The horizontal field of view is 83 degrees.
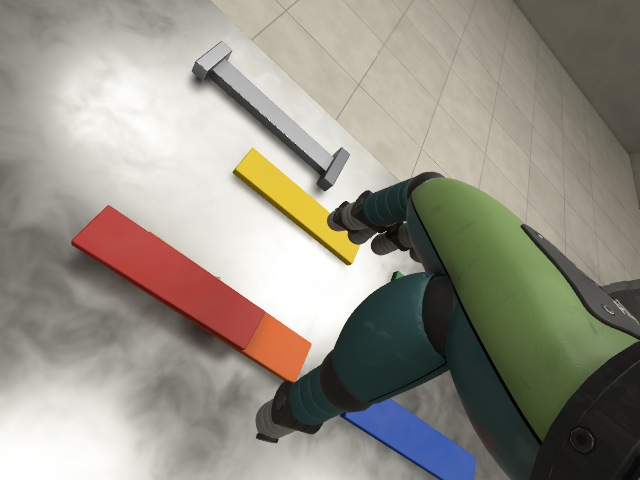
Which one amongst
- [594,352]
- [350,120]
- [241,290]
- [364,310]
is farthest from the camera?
[350,120]

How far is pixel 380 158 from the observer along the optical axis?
7.078ft

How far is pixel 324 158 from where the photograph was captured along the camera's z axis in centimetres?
63.1

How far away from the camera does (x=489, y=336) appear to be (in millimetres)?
77

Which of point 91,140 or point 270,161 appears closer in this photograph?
point 91,140

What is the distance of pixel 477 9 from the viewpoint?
13.275ft

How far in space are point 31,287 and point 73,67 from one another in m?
0.284

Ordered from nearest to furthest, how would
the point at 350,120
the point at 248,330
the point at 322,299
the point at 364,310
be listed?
1. the point at 364,310
2. the point at 248,330
3. the point at 322,299
4. the point at 350,120

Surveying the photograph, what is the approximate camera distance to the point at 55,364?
0.352 m

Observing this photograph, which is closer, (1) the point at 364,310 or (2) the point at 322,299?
(1) the point at 364,310

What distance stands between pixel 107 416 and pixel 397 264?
495mm

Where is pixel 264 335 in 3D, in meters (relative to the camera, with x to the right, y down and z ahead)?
(-0.072, 0.124, 0.468)

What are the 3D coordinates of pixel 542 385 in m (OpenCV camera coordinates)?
(0.041, 0.027, 0.066)

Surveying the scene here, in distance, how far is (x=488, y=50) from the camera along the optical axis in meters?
3.813

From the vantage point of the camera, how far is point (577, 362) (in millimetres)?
66

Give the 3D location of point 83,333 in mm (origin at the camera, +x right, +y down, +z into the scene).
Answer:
(-246, 97, 373)

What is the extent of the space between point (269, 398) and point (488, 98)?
145.64 inches

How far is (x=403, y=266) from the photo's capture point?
2.238 feet

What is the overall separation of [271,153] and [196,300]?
0.929 ft

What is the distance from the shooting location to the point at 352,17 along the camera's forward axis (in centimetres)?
250.1

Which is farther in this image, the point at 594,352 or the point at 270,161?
the point at 270,161

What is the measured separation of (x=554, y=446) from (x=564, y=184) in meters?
4.544

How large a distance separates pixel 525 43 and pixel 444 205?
5854 millimetres
